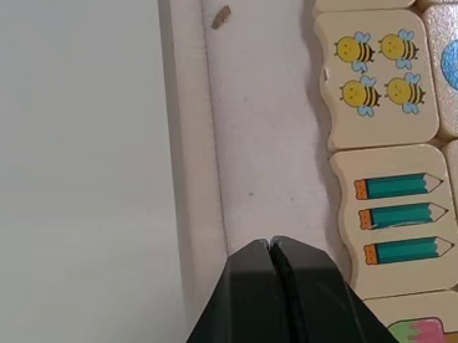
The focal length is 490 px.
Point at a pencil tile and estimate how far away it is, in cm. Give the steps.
Pixel: (400, 214)
Edge pixels: (388, 147), (408, 294)
Span in the image = √((408 - 388)² + (294 - 147)²) = 148 px
Physical span ≈ 3.5 cm
Depth = focal length × physical span / span in the image = 490 × 3.5 / 148 = 11.6 cm
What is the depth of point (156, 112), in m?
0.12
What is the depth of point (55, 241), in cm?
11.6
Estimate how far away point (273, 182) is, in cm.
11.9
